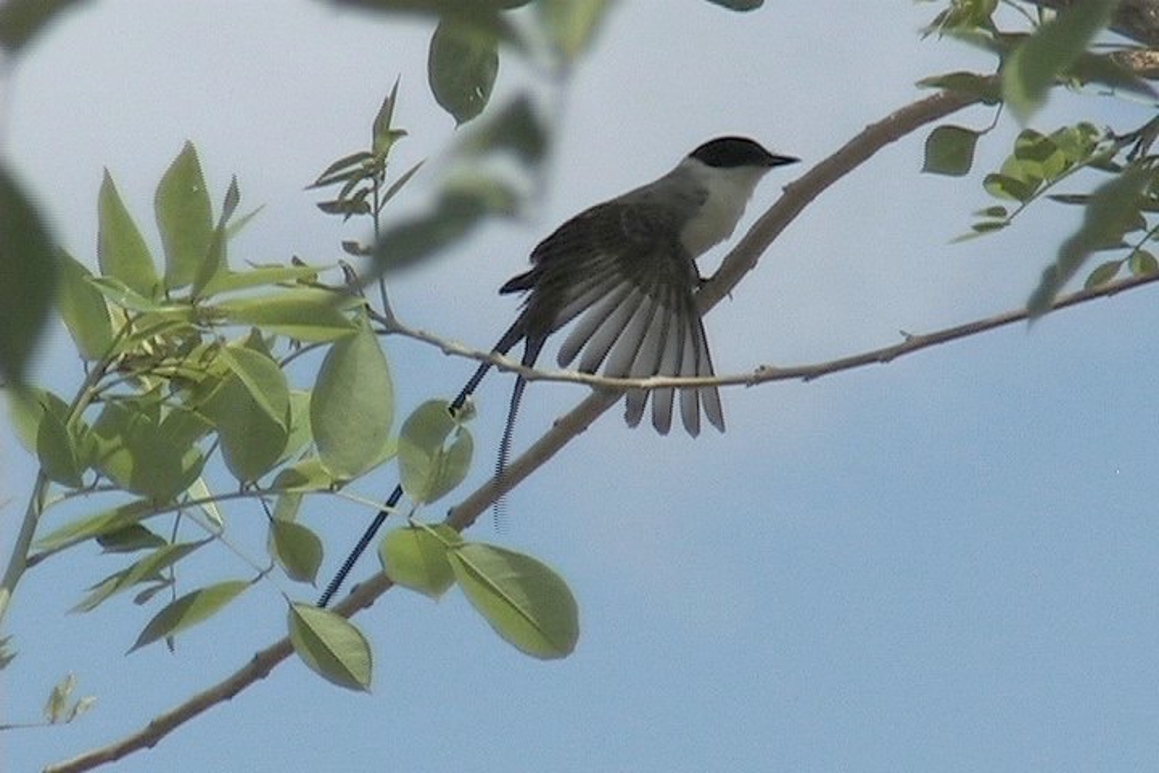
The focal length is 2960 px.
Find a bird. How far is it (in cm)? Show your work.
Pixel: (628, 293)
Edge pixels: (322, 606), (760, 145)
Size in pixels = √((760 − 322)² + (606 − 145)²) = 636 px
Real size ≈ 25.0 cm
Depth = focal length × real size / size in pixels = 2960 × 25.0 / 636 = 116.4 cm
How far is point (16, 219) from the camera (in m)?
0.467
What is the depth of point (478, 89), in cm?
63.8
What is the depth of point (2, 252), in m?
0.467
